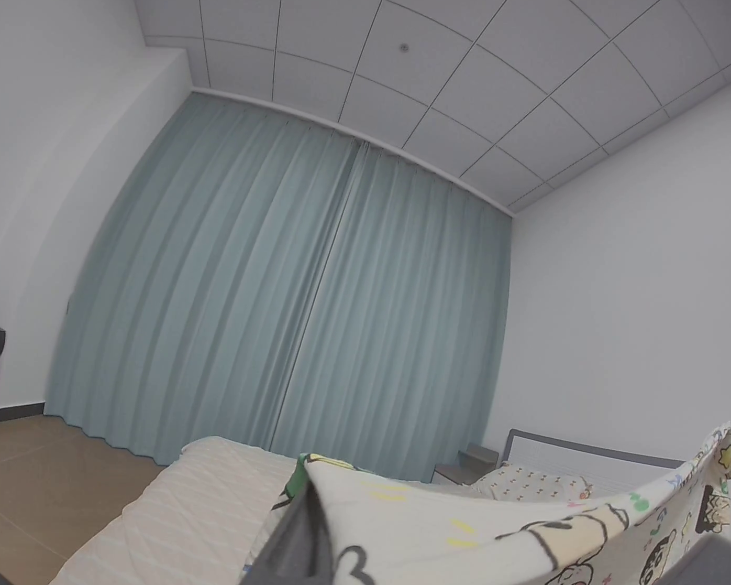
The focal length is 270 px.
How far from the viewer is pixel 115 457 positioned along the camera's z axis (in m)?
1.049

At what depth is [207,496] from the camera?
62.3 cm

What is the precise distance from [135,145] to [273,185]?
3.736 feet

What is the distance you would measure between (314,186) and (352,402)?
1606 mm

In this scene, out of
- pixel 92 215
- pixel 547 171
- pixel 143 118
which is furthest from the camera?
pixel 547 171

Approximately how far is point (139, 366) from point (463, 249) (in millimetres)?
2646

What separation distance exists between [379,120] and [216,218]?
151.6 cm

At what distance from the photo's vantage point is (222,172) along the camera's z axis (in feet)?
5.937

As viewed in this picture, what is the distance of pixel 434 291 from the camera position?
2143 mm

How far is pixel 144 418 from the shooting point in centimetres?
125.6

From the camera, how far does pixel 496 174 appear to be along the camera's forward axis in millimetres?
2298

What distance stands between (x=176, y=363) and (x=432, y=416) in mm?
1838

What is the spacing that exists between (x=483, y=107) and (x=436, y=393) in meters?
2.144

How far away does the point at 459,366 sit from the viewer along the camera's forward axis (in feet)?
6.799

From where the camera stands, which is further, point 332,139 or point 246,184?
point 332,139

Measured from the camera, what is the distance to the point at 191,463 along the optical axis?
2.598 feet

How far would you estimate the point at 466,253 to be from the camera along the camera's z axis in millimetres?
2356

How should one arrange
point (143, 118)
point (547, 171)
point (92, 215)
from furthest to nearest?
point (547, 171) > point (143, 118) > point (92, 215)

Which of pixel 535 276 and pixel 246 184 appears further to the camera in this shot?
pixel 535 276

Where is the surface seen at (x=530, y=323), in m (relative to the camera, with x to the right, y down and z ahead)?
(1.349, 0.222, 2.041)

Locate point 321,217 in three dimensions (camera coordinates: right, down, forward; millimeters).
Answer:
(-318, -555, 1971)

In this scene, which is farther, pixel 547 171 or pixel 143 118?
pixel 547 171

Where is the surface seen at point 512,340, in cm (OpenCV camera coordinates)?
(126.3, 38.0, 216.9)
